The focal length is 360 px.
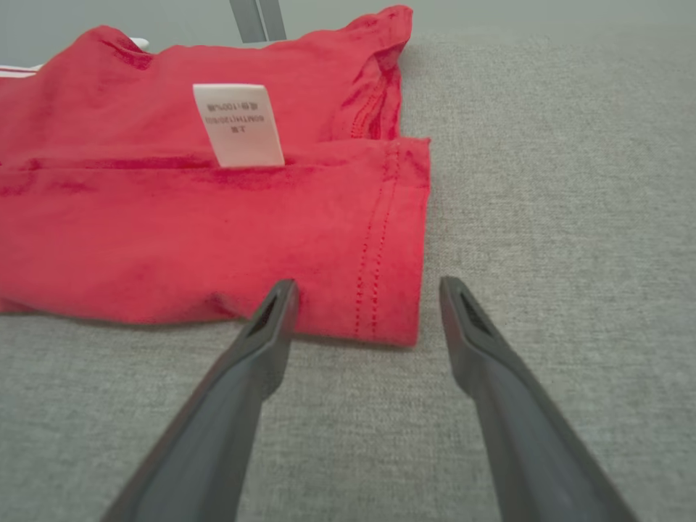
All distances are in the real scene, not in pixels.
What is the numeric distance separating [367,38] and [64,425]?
0.251 metres

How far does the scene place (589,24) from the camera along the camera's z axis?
0.894ft

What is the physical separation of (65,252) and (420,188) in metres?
0.137

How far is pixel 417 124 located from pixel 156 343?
0.510 ft

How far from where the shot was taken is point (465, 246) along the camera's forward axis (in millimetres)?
134

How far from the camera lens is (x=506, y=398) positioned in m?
0.069

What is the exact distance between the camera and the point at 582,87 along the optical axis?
19.9 centimetres

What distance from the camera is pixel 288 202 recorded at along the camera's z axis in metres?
0.140

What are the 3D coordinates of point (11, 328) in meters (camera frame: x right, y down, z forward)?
(-0.127, 0.025, 0.132)

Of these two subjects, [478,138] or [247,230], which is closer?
[247,230]

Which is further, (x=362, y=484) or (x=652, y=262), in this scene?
(x=652, y=262)

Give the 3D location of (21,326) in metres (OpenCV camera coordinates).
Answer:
(-0.122, 0.025, 0.132)

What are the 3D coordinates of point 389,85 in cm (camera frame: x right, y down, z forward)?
(2.4, -10.0, 20.3)

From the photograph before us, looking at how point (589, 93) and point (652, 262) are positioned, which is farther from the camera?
point (589, 93)

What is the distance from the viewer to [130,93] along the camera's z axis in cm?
23.7

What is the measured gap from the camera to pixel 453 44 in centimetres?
25.7

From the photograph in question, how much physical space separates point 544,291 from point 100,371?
0.151 meters

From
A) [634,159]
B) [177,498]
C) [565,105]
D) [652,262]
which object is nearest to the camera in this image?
[177,498]

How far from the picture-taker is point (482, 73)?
0.717 ft

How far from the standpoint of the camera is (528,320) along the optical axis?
0.114 meters

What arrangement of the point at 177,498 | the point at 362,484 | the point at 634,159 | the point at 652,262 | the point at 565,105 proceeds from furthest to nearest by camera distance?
the point at 565,105 > the point at 634,159 > the point at 652,262 > the point at 362,484 > the point at 177,498

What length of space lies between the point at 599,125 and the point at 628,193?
0.051 meters

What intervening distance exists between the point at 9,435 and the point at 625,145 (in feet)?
0.877
